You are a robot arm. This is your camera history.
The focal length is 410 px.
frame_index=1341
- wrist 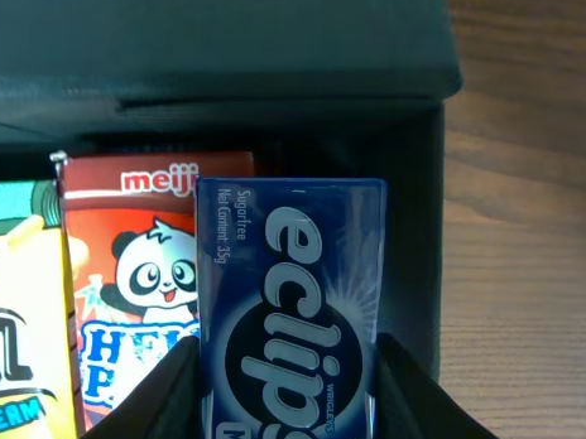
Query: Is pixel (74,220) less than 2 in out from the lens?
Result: no
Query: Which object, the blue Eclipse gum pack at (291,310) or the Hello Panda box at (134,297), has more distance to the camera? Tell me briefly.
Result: It's the Hello Panda box.
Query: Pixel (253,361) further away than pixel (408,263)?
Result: no
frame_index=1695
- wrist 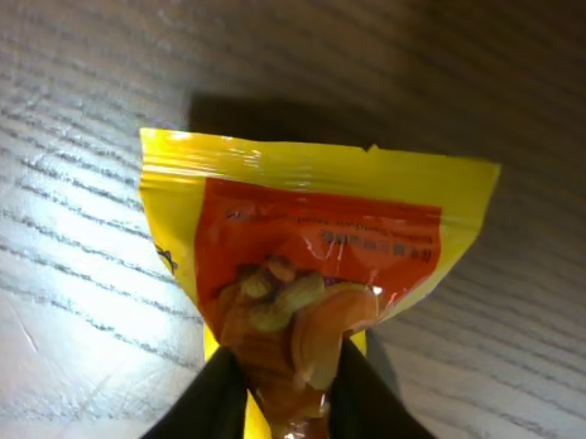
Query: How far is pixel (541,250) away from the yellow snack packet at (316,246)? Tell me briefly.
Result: approx 2.9 in
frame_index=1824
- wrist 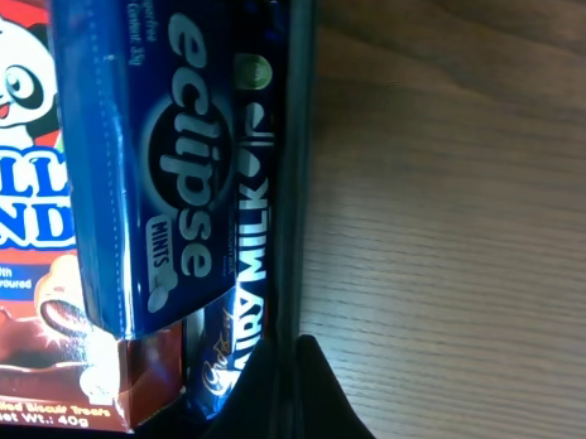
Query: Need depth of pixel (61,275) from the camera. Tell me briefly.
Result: Depth: 4.3 in.
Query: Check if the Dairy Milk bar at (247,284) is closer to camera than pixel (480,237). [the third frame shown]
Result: yes
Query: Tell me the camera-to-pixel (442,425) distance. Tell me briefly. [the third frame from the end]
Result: It's about 2.4 in away.
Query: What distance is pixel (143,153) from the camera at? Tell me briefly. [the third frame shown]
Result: About 3.3 in from the camera.
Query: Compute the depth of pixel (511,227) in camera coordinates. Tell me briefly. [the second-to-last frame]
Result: Maybe 4.3 in.
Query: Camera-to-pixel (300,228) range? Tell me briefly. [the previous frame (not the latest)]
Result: Around 3.1 in.
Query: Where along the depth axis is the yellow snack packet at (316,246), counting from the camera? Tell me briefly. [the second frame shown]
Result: Estimated at 3.1 in.
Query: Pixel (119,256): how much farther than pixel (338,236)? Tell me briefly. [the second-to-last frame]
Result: That's about 0.9 in.
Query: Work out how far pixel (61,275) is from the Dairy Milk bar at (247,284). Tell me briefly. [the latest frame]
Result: About 2.0 in, straight-line.
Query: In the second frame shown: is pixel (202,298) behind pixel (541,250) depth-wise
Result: no
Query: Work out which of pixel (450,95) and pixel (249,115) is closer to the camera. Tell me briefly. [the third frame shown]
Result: Pretty sure it's pixel (249,115).
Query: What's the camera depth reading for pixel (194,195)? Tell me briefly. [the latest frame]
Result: 3.9 in or so.
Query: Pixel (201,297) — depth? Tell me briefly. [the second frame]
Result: Pixel (201,297) sits about 3.2 in away.
